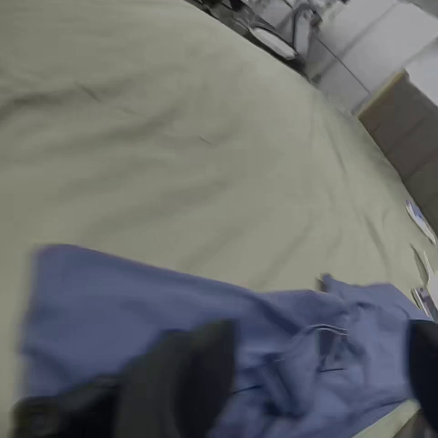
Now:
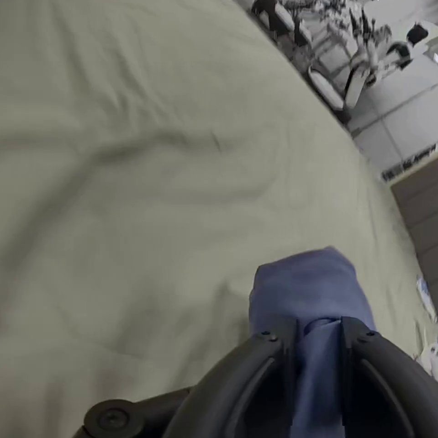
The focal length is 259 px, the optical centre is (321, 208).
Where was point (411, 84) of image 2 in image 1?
[361, 17]
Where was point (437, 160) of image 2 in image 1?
[401, 78]
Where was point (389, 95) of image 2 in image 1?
[341, 33]
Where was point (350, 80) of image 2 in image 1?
[295, 26]
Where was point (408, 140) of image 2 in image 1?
[371, 72]
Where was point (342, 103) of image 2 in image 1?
[293, 52]
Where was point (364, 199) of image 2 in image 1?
[322, 129]
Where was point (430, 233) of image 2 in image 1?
[410, 154]
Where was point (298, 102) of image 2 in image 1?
[221, 47]
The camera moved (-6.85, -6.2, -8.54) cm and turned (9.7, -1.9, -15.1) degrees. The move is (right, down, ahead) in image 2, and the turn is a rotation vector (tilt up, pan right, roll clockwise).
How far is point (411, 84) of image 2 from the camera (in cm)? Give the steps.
In image 1: (361, 17)
Lens distortion: too large to triangulate
Estimated depth ≈ 358.3 cm
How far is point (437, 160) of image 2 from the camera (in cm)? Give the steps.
In image 1: (401, 78)
Lens distortion: too large to triangulate
Estimated depth ≈ 137.0 cm
